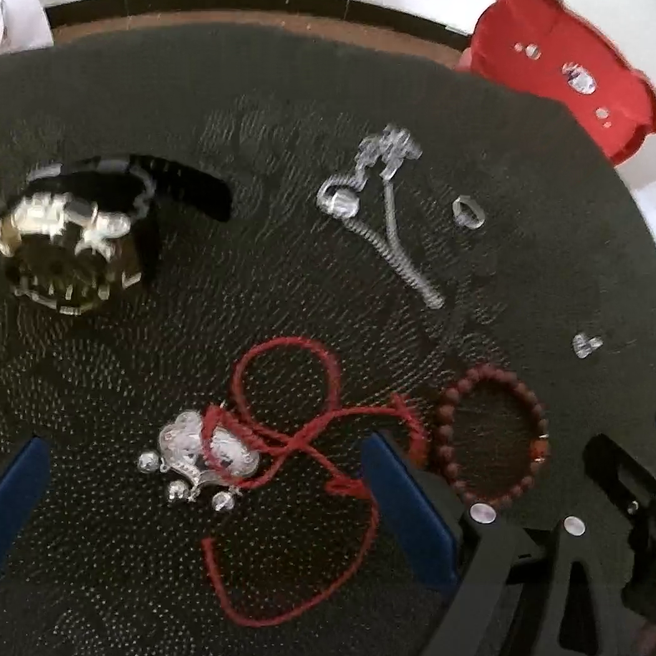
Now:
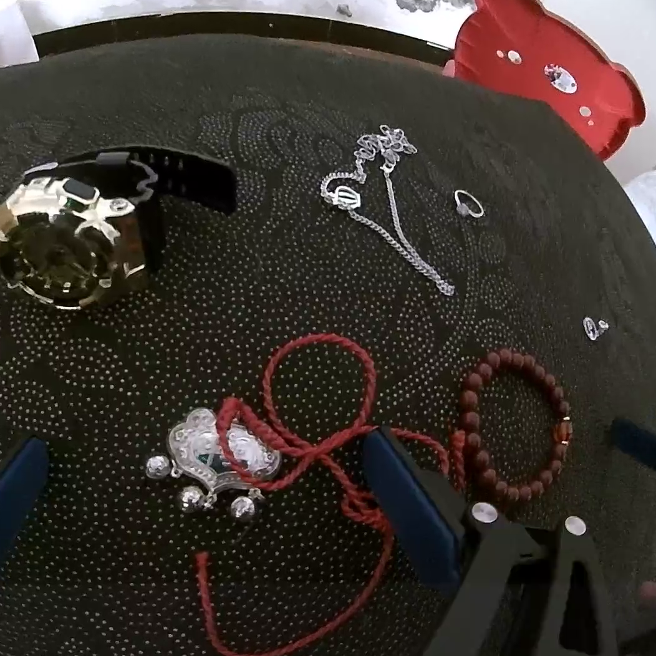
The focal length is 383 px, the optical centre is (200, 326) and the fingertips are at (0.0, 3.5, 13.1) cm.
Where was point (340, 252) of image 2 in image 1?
[331, 262]
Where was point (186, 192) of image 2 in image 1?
[184, 197]
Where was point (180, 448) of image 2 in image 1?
[168, 447]
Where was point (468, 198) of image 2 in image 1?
[467, 208]
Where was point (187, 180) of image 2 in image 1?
[185, 186]
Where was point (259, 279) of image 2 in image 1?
[250, 287]
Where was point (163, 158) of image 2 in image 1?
[162, 165]
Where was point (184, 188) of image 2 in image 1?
[183, 193]
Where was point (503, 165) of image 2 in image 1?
[508, 172]
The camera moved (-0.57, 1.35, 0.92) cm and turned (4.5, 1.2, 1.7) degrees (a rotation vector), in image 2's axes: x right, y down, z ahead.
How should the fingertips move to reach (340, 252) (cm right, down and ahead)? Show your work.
Match in image 1: (331, 262)
Lens distortion: small
With the camera's turn undone = (331, 262) rotated by (-4.5, -1.2, -1.7) degrees = (319, 289)
Parallax in y = 289 − 252 = 37 px
Pixels from centre = 289 − 326 = -37 px
Depth = (focal length × move down − pixels from centre × move ahead) ÷ parallax = (383 × 1.35 − (-37) × 0.92) ÷ 37 = (517.05 − (-34.04)) ÷ 37 = 551.09 ÷ 37 = 14.9 cm
Right of the camera ≈ 5.8 cm
Down from the camera ≈ -3.1 cm
Offset = (right, down, depth) − fingertips = (5.8, -3.1, 14.9) − (0.0, 3.5, 13.1) = (5.8, -6.6, 1.8) cm
Between the fingers? no
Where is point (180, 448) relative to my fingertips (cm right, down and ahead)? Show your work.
Match in image 1: (168, 447)
Lens distortion: small
With the camera's turn undone = (168, 447) rotated by (-4.5, -1.2, -1.7) degrees = (163, 482)
Parallax in y = 482 − 448 = 34 px
Pixels from centre = 482 − 326 = 156 px
Depth = (focal length × move down − pixels from centre × move ahead) ÷ parallax = (383 × 1.35 − 156 × 0.92) ÷ 34 = (517.05 − 143.52) ÷ 34 = 373.53 ÷ 34 = 11.0 cm
Right of the camera = (x − centre x) × depth ÷ focal length = (180 − 200) × 11.0 ÷ 383 = -0.6 cm
Down from the camera = (y − centre y) × depth ÷ focal length = (448 − 326) × 11.0 ÷ 383 = 3.5 cm
Offset = (right, down, depth) − fingertips = (-0.6, 3.5, 11.0) − (0.0, 3.5, 13.1) = (-0.6, 0.0, -2.1) cm
Between the fingers? yes
